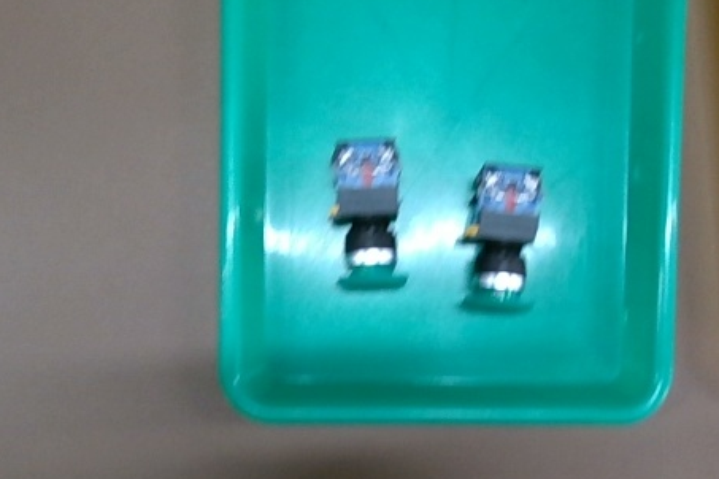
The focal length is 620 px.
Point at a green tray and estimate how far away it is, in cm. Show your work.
Location: (535, 53)
Endpoints: (220, 179), (676, 183)
Span in the image = sqrt((676 - 220)**2 + (183 - 179)**2) = 456 px
Actual span ~ 25.0 cm
Depth = focal length * actual span / span in the image = 620 * 25.0 / 456 = 34.0 cm
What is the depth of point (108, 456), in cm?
35.4
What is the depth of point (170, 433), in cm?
35.5
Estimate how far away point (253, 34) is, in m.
0.333
